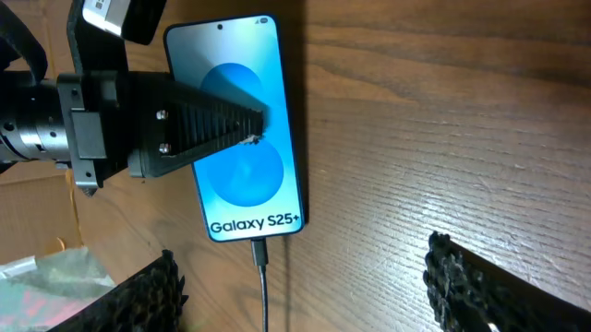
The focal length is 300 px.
<question>Side of the phone with respect to the end effector: left or right?</question>
<answer>Left.</answer>
<question>In the camera's picture, would you move the gripper up or down to point at the phone?</question>
<answer>Up.</answer>
<question>If the end effector travels 5.5 cm straight along where it's pointed, does it stop short of the phone?</question>
<answer>Yes.</answer>
